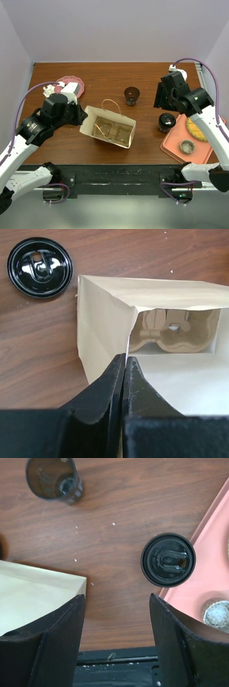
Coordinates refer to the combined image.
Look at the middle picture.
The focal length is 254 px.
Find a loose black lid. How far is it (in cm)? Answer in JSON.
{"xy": [40, 268], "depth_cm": 37.6}
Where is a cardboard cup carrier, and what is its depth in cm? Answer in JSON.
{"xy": [174, 331], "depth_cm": 40.5}
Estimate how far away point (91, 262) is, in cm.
41.2
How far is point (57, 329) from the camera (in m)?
0.39
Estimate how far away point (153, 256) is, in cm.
45.0
